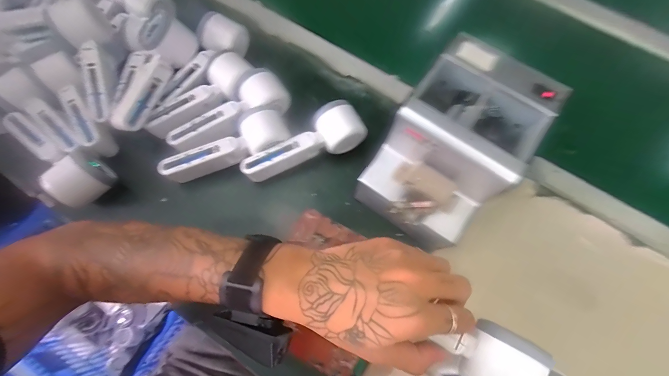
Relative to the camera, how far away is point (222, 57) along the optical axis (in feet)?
1.290

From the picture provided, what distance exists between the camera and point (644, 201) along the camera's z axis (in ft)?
5.971

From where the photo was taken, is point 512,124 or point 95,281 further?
point 512,124

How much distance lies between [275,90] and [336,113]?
4.30 inches

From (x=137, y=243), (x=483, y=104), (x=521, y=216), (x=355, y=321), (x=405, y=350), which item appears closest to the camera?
(x=355, y=321)

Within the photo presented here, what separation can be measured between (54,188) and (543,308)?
0.667 m

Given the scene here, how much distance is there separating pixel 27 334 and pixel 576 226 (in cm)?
58.9

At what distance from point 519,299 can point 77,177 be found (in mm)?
622

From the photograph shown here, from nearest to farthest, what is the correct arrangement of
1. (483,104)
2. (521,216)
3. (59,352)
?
(483,104), (521,216), (59,352)

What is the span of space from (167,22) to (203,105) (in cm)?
10.9

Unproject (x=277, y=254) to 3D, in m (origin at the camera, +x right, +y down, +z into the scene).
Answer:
(-0.048, 0.057, 0.241)

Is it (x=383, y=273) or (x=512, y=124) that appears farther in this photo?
(x=512, y=124)

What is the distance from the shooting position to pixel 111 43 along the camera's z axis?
1.300ft

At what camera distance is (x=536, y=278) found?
0.406 meters

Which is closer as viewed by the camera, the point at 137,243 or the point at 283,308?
the point at 283,308

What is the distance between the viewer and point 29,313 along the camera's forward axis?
0.214 metres

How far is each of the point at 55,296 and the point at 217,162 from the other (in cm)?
20.5

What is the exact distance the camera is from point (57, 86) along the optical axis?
0.379 m

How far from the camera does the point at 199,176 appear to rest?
0.393 meters

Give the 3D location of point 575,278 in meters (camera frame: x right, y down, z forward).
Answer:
(0.335, 0.125, 0.395)

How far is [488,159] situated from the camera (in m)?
0.261

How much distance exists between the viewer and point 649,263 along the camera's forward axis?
1.215 feet

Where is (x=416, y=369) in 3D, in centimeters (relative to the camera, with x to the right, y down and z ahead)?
(6.5, 14.5, 22.7)
